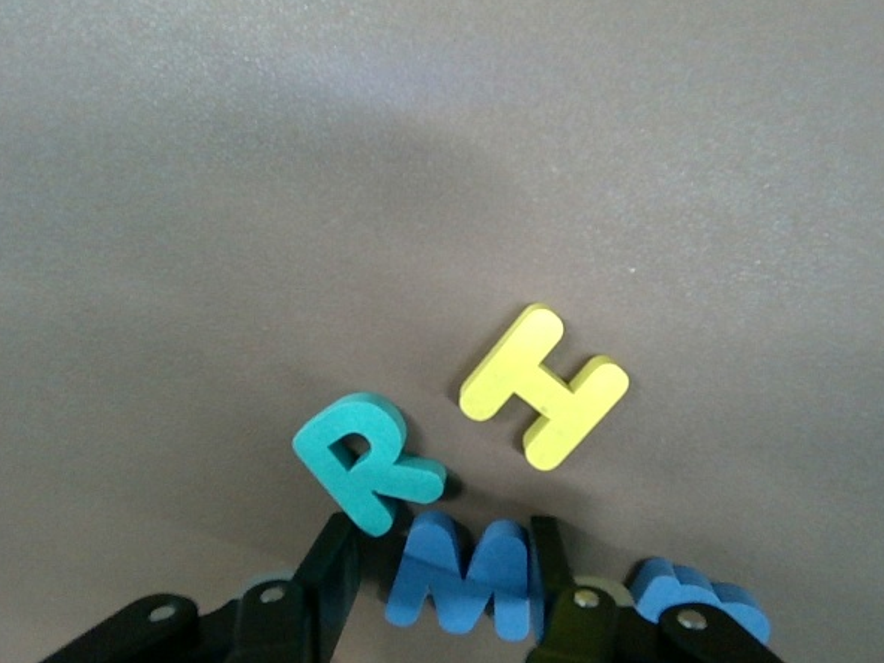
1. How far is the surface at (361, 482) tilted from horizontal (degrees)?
3 degrees.
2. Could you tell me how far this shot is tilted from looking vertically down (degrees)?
13 degrees.
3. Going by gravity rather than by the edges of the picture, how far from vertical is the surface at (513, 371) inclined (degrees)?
88 degrees.
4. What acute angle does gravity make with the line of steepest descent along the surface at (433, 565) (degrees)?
88 degrees.
